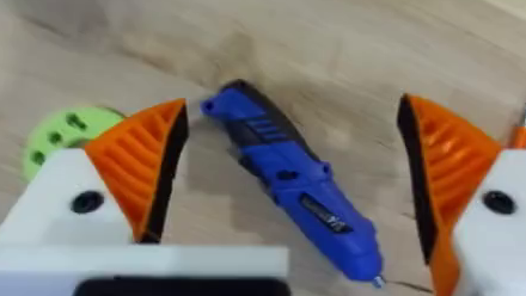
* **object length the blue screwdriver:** 191 mm
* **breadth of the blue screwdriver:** 51 mm
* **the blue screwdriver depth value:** 337 mm
